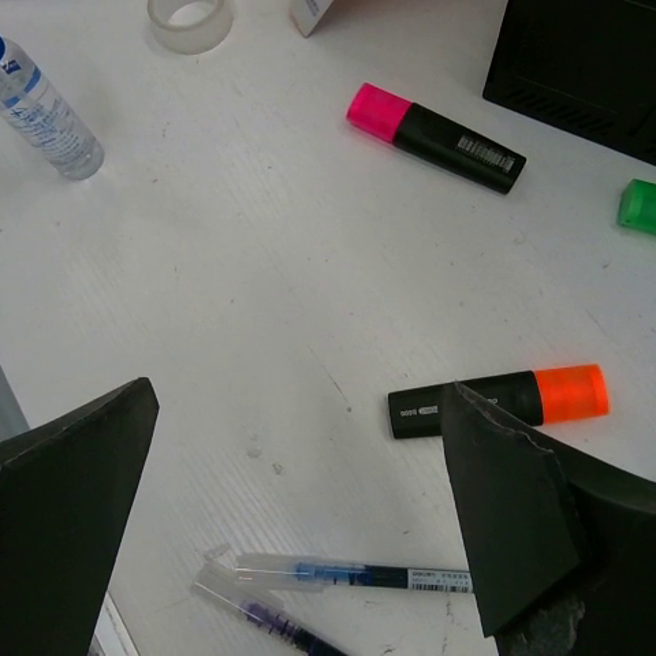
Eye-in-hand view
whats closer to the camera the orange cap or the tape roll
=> orange cap
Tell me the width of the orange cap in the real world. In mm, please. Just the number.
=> 31
